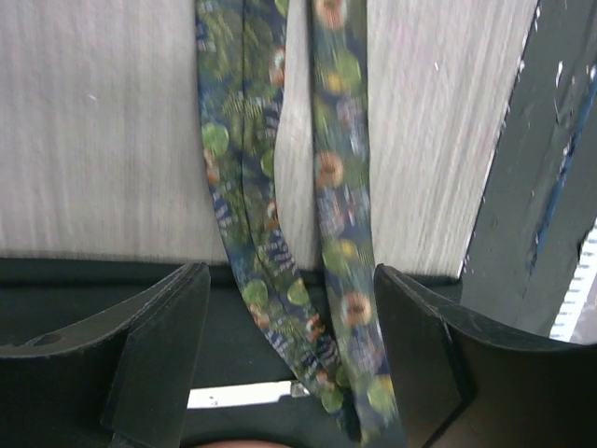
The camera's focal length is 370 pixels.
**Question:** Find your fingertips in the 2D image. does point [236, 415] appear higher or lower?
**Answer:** Lower.

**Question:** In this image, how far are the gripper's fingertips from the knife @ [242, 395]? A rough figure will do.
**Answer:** 15 centimeters.

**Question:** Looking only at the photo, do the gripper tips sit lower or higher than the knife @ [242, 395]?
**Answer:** Higher.

